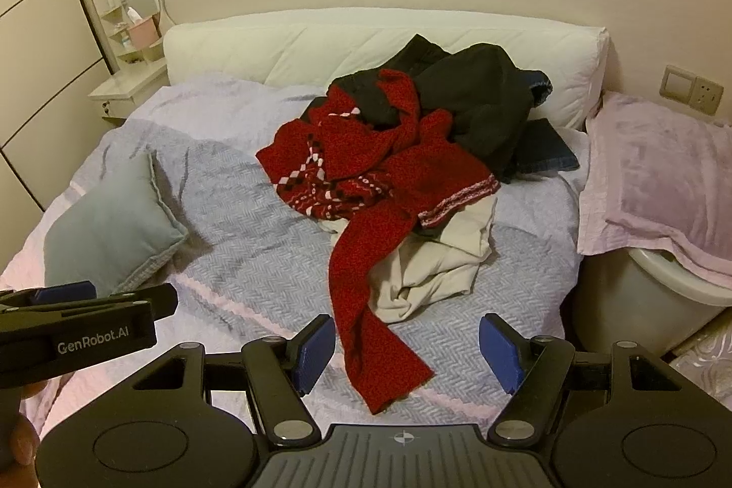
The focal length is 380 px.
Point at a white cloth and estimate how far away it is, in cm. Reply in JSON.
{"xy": [425, 272], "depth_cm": 57.7}
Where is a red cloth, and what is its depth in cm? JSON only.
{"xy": [329, 167], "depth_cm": 64.7}
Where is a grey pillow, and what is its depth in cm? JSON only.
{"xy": [113, 239], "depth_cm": 63.2}
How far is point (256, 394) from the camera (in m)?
0.07
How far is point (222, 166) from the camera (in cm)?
80.8
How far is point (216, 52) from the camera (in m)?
1.02
